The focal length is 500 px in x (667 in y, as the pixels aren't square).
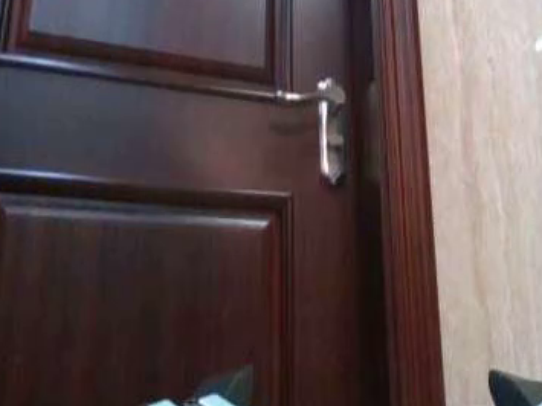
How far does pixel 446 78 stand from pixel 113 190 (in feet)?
1.714

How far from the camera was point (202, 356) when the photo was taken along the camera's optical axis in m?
0.710

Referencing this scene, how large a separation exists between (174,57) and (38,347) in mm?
363

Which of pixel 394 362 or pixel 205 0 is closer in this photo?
pixel 394 362

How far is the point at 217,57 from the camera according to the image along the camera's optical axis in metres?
0.821

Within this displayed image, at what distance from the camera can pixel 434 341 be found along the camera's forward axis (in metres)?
0.651

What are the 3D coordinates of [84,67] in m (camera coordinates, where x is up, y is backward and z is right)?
(0.147, -0.778, -0.264)

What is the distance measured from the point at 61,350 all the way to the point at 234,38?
16.88 inches

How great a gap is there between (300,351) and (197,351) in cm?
14.4

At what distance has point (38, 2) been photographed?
0.790 m

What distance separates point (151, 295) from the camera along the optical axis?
0.718 meters

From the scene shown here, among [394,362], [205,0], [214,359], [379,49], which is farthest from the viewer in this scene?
[205,0]

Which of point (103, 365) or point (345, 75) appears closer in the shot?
point (103, 365)

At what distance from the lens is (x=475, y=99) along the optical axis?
2.560ft

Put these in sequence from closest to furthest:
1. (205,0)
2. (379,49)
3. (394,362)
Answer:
1. (394,362)
2. (379,49)
3. (205,0)

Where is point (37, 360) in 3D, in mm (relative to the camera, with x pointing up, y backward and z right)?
(-149, -676, -288)

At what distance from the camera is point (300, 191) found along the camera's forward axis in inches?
31.06

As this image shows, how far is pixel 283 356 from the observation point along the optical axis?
0.727 metres

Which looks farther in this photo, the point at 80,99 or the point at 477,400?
the point at 80,99

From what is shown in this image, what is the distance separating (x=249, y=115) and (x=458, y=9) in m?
0.381

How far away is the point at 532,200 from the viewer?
751mm

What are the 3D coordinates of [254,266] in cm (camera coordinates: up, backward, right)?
(-7.0, -75.0, -2.0)

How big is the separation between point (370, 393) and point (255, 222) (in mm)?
254
